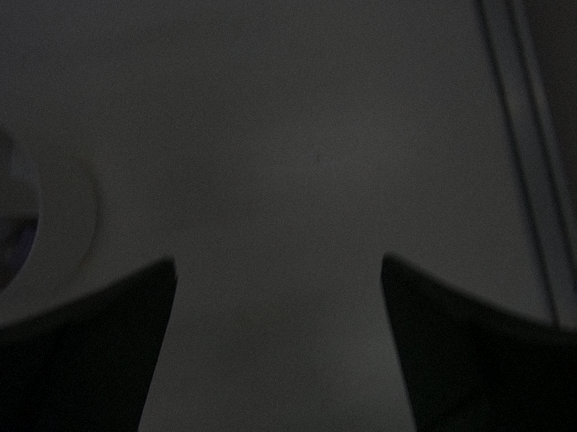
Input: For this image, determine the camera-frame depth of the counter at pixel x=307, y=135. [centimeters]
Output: 33.4cm
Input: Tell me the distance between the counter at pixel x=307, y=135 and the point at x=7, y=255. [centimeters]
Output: 28.7cm
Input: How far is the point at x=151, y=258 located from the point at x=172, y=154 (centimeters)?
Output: 9.7cm
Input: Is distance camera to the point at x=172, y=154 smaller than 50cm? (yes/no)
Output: Yes
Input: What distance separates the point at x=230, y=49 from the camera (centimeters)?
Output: 33.4cm
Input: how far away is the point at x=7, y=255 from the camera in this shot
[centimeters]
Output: 30.7cm
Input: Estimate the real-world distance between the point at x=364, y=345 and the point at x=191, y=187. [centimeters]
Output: 21.8cm
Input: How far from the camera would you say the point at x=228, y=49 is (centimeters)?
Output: 33.4cm
